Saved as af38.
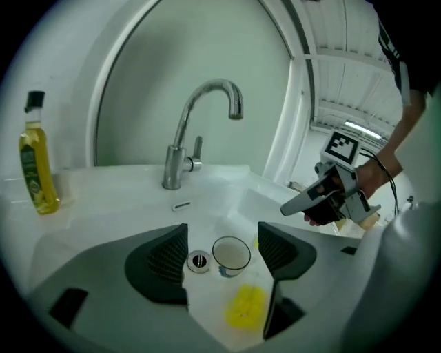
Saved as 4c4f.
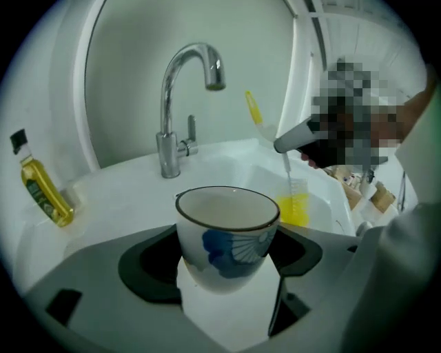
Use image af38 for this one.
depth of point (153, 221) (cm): 18.6
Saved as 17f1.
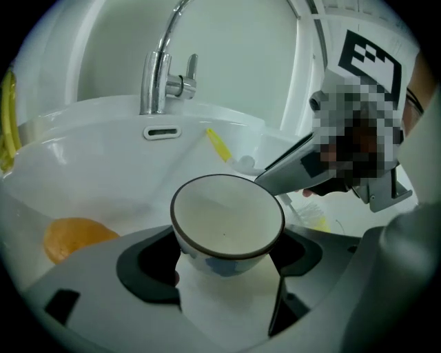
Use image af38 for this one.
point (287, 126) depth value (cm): 120.6
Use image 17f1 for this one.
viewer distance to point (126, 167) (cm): 11.0
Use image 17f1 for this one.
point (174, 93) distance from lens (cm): 15.9
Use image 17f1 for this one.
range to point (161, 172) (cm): 14.6
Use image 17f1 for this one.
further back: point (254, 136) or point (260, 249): point (254, 136)
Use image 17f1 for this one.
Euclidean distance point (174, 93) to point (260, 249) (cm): 26.0
